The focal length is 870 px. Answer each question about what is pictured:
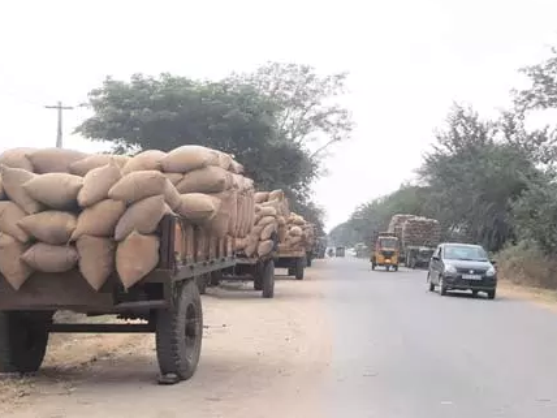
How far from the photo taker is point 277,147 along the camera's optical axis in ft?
125

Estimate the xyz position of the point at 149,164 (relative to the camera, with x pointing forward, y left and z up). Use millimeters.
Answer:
(10517, 1537, 528)

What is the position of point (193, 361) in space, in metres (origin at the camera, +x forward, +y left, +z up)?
(10.01, 0.96, -1.73)

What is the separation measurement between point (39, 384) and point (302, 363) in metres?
3.30

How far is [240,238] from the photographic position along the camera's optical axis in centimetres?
1346

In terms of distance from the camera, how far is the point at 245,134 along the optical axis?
1434 inches

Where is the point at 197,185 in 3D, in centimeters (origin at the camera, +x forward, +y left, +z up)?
(1049, 97, 28)

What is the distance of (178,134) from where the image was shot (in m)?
34.8

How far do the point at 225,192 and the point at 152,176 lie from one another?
2.19 m

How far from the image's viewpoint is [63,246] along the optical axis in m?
8.68

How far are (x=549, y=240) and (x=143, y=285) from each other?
22996 millimetres

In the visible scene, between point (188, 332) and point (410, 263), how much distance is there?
42.9 m

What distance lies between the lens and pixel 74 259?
864 centimetres

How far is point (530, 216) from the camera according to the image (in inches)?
1221

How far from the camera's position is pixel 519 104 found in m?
38.1

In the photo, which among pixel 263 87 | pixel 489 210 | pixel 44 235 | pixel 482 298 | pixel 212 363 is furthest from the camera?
pixel 263 87

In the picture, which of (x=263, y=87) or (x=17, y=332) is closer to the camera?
(x=17, y=332)

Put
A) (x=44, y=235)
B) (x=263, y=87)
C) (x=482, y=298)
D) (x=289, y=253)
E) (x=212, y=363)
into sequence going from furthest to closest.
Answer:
(x=263, y=87)
(x=289, y=253)
(x=482, y=298)
(x=212, y=363)
(x=44, y=235)

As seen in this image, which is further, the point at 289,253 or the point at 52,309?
the point at 289,253

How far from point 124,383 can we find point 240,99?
2696 cm

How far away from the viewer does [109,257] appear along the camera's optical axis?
863 cm

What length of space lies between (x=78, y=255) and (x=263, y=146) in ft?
95.1

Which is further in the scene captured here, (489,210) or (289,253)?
(489,210)
